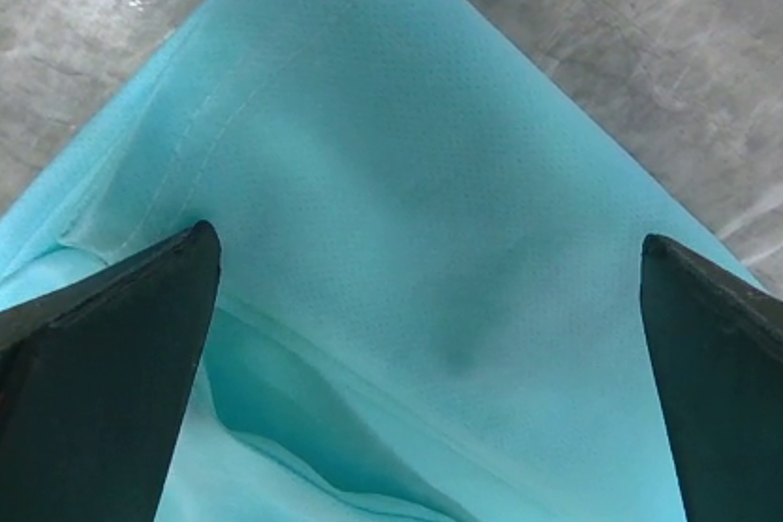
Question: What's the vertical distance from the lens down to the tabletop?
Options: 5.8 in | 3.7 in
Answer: 5.8 in

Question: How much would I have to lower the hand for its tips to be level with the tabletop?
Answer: 0.8 in

